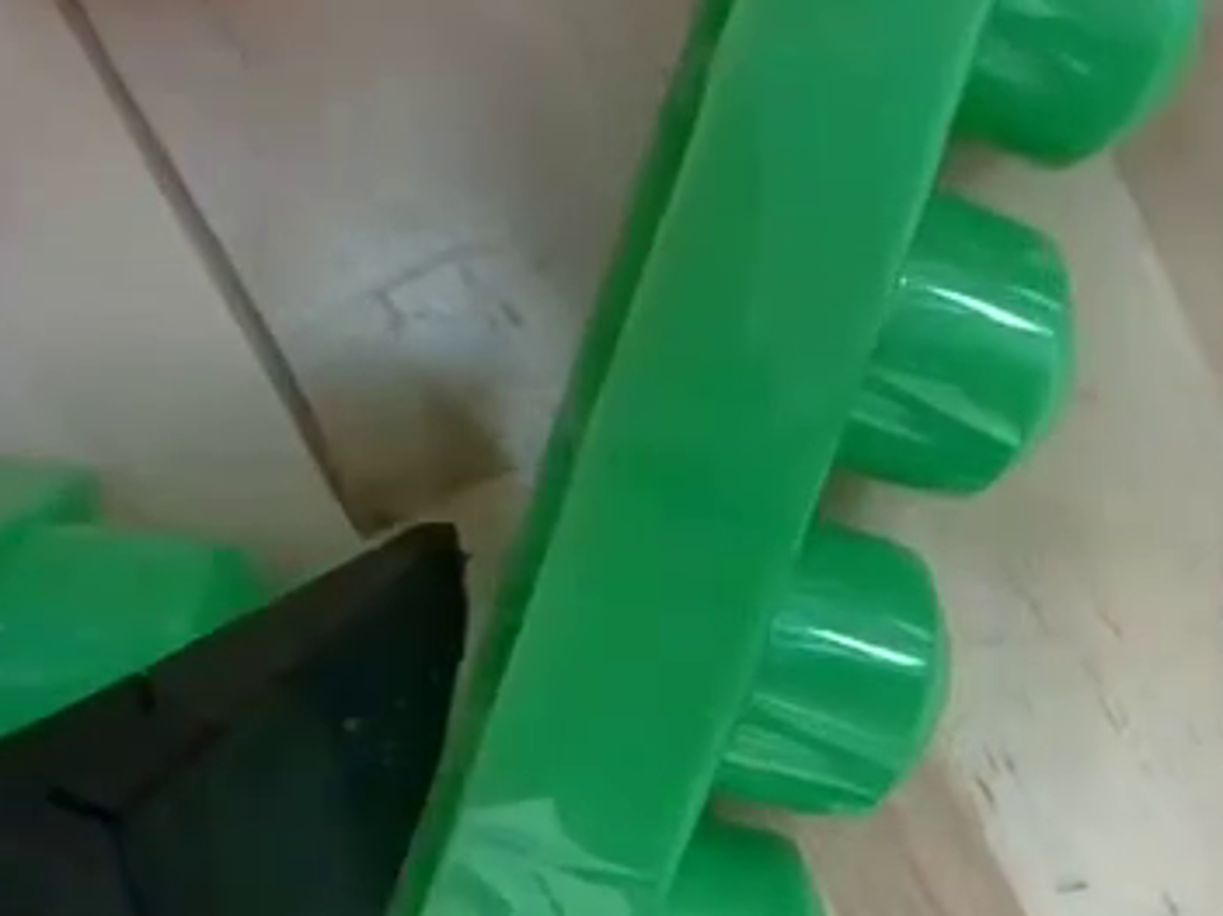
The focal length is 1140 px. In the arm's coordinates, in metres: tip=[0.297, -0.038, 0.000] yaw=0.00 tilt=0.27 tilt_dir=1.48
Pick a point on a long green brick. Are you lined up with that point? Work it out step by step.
Long green brick: pixel (771, 433)
Where the gripper would land: (871, 585)
Error right in the picture ≈ -0.010 m
Error up in the picture ≈ 0.016 m
Picture right, in the arm's axes = (cos(yaw), sin(yaw)) = (cos(0.00), sin(0.00)) = (1.000, 0.000)
Picture up, in the arm's axes = (-sin(yaw), cos(yaw)) = (0.000, 1.000)
Move = error right × picture right + error up × picture up = -0.010 × (1.000, 0.000) + 0.016 × (0.000, 1.000) = (-0.010, 0.016) m
Target = tip + move = (0.297, -0.038) + (-0.010, 0.016) = (0.287, -0.022) m
Length of the move = √((-0.010)² + 0.016²) = 0.019 m
Lined up (within 0.02 m)? 0.019 < 0.02, so yes
